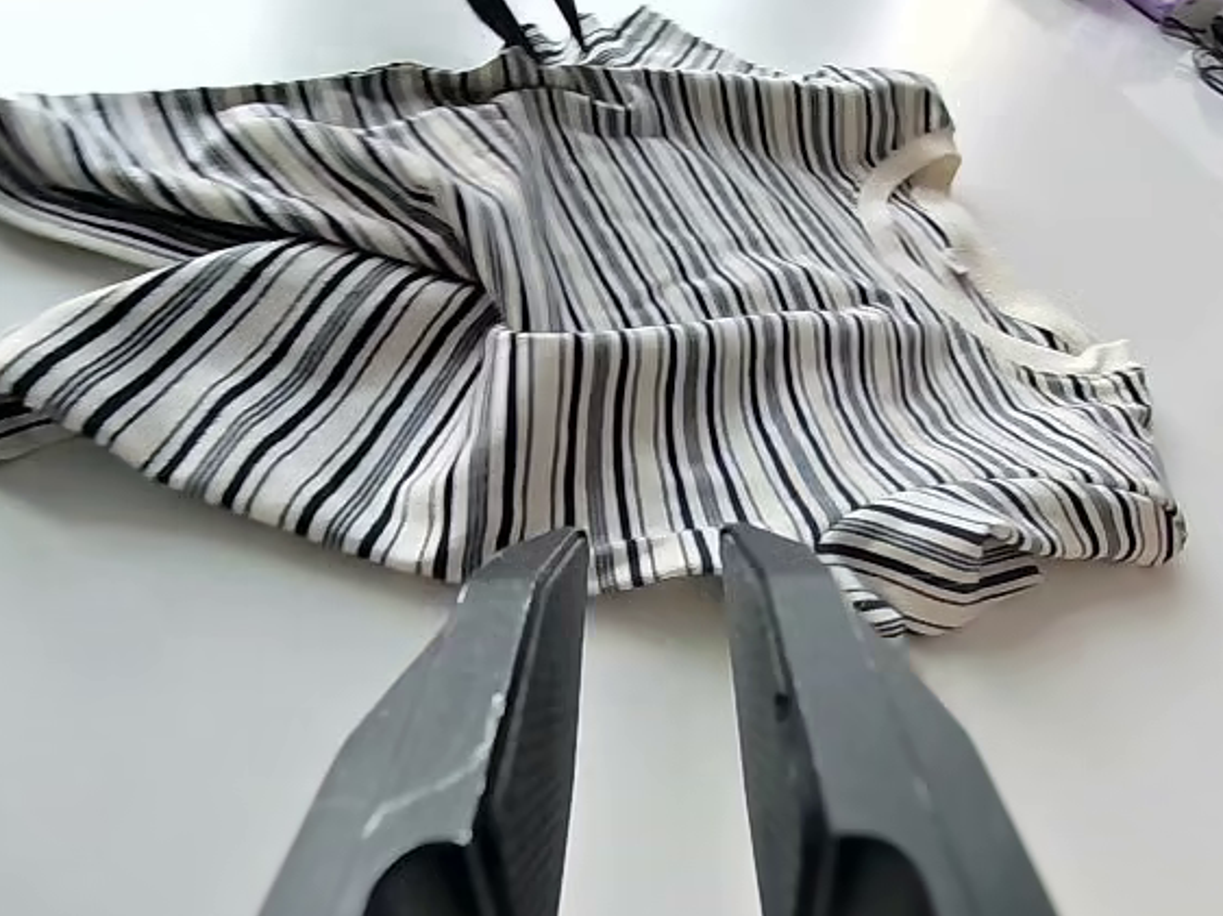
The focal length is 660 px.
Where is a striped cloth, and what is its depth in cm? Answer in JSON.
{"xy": [645, 288], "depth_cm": 25.4}
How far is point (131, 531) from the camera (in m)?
0.170
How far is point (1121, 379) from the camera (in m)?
0.287
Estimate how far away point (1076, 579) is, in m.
0.228
